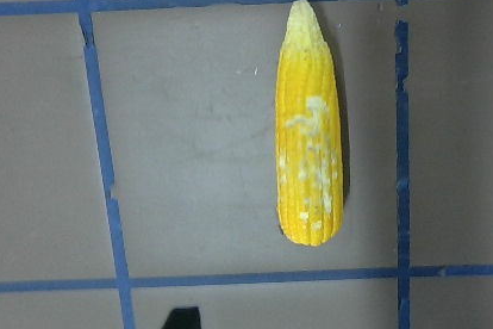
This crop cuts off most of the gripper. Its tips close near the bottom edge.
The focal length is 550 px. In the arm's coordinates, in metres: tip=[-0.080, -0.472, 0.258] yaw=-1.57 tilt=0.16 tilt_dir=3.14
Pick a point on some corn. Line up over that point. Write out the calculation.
Corn: at (307, 116)
Where the gripper would land: (338, 106)
Gap right in the image ≈ -0.023 m
Gap up in the image ≈ -0.003 m
Image right, in the arm's axes = (cos(yaw), sin(yaw)) = (cos(-1.57), sin(-1.57)) = (0.001, -1.000)
Image up, in the arm's axes = (-sin(yaw), cos(yaw)) = (1.000, 0.001)
Move = gap right · image right + gap up · image up = -0.023 · (0.001, -1.000) + (-0.003) · (1.000, 0.001) = (-0.003, 0.023) m
Target = tip + move = (-0.080, -0.472) + (-0.003, 0.023) = (-0.083, -0.449) m
Length of the move = √((-0.003)² + 0.023²) = 0.023 m
Lined up already (within 0.02 m)? 0.023 ≥ 0.02, so no
